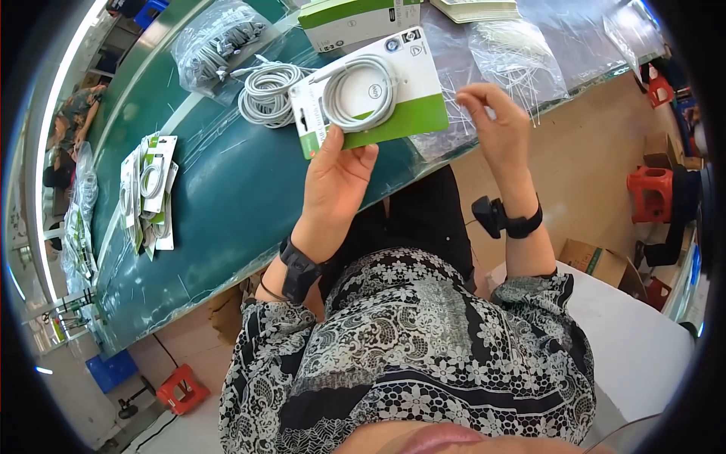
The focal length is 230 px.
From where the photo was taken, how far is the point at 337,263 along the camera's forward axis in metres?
0.52

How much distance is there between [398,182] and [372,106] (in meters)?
0.16

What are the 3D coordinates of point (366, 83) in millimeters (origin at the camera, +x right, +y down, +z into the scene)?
(5, -135, 198)

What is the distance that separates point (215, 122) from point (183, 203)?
19.4cm

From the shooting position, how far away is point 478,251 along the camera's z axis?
3.511ft

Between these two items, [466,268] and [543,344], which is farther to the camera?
[466,268]

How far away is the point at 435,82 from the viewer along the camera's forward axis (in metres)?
0.16

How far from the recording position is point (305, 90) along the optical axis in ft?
0.79

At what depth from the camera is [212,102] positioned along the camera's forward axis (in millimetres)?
373

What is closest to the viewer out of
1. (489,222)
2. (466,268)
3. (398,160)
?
(489,222)

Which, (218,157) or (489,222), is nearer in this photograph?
(489,222)

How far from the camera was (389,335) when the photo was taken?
225 millimetres

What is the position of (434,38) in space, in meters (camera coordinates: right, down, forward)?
(0.131, -0.327, 0.303)

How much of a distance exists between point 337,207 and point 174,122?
49.6 centimetres

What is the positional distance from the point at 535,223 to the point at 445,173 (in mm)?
319

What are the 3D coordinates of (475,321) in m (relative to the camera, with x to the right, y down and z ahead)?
(0.120, 0.105, 0.207)

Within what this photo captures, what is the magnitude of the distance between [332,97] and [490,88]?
168mm

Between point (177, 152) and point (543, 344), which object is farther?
point (177, 152)

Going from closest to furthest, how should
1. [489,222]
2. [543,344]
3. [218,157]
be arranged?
[543,344] < [489,222] < [218,157]

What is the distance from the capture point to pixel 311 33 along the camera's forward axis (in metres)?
0.28

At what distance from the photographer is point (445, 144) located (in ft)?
1.08

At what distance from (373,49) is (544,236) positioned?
1.031 feet

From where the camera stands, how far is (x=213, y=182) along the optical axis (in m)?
0.39
